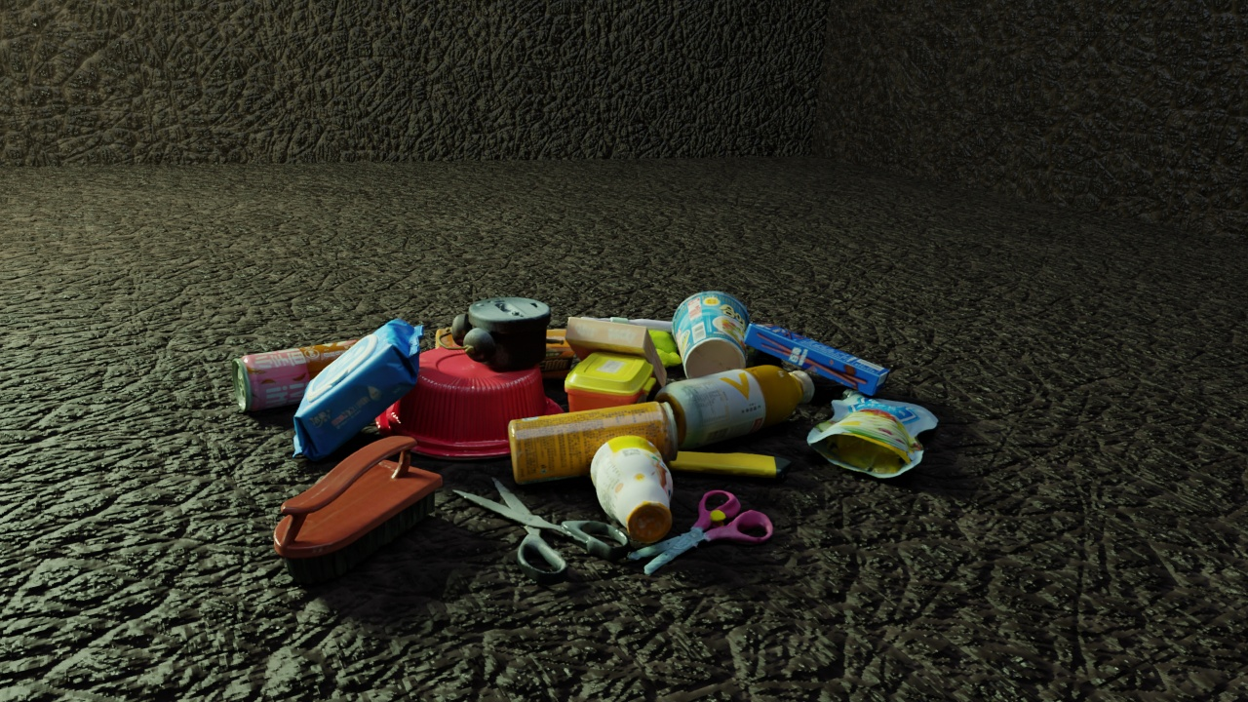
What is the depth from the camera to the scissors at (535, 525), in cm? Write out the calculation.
Edge pixels: (453, 491), (620, 556)
Real size across the line of sight ≈ 14.5 cm
Size in the image = sqrt((620 - 453)^2 + (556 - 491)^2) = 179 px
Focal length ≈ 890 px
Distance = focal length * real size / size in the image = 890 * 14.5 / 179 = 72.1 cm
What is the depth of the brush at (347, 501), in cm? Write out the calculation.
Edge pixels: (290, 575), (436, 473)
Real size across the line of sight ≈ 13.4 cm
Size in the image = sqrt((436 - 290)^2 + (575 - 473)^2) = 178 px
Distance = focal length * real size / size in the image = 890 * 13.4 / 178 = 67.0 cm
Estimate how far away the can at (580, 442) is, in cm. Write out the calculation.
Edge pixels: (510, 452), (676, 431)
Real size across the line of sight ≈ 14.9 cm
Size in the image = sqrt((676 - 510)^2 + (452 - 431)^2) = 167 px
Distance = focal length * real size / size in the image = 890 * 14.9 / 167 = 79.4 cm
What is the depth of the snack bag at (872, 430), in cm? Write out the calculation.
Edge pixels: (812, 428), (922, 459)
Real size across the line of sight ≈ 11.7 cm
Size in the image = sqrt((922 - 812)^2 + (459 - 428)^2) = 114 px
Distance = focal length * real size / size in the image = 890 * 11.7 / 114 = 91.3 cm
